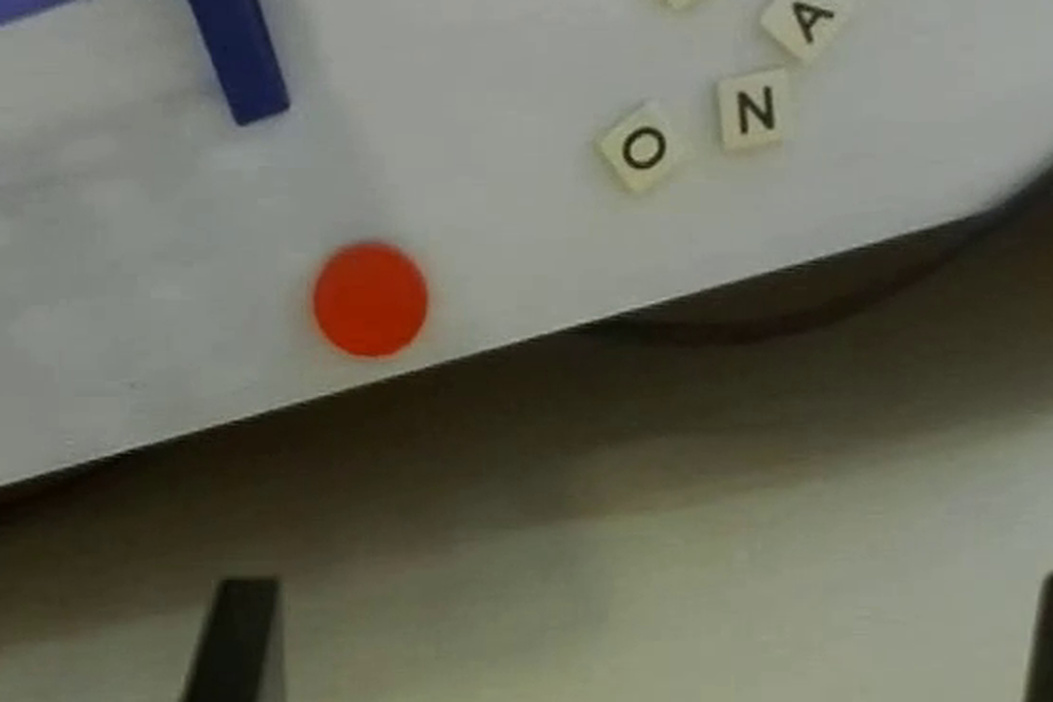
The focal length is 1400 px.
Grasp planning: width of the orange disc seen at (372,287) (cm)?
roughly 3.2 cm

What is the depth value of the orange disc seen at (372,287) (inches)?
15.3 in or so.

